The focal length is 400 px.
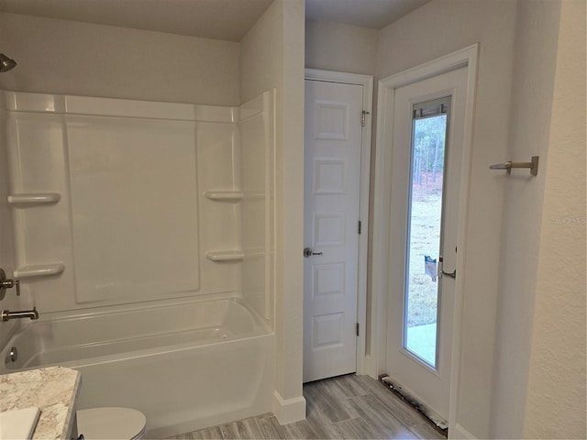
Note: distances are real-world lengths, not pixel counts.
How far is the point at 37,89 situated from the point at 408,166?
95.1 inches

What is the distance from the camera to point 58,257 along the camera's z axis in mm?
2613

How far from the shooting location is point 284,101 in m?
2.24

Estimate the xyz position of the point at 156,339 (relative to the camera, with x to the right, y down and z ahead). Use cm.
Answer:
(-98, 86, 284)

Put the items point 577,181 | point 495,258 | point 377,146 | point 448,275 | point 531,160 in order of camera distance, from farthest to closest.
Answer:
1. point 377,146
2. point 448,275
3. point 495,258
4. point 531,160
5. point 577,181

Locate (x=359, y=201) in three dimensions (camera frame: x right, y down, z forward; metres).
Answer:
(0.48, -0.14, 2.89)

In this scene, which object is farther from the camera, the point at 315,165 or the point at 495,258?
the point at 315,165

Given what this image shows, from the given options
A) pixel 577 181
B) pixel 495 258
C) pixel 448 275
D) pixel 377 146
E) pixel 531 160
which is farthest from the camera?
pixel 377 146

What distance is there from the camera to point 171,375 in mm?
2250

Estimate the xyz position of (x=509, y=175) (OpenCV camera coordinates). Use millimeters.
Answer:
(962, -198, 1771)

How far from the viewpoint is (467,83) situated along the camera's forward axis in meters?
2.10

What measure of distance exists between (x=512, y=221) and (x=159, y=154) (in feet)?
7.35

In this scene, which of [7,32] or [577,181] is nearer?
[577,181]

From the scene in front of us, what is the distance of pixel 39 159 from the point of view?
8.25ft

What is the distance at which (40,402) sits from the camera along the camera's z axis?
2.96ft

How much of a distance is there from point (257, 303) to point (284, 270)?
0.53 metres

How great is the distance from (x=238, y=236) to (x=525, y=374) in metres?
2.13

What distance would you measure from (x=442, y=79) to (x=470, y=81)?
0.31 m

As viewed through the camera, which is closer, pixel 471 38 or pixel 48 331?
pixel 471 38

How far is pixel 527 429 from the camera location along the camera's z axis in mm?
774

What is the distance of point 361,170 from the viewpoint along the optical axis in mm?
2857

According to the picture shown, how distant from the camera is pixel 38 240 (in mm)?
2557

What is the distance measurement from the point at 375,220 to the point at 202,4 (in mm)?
1757
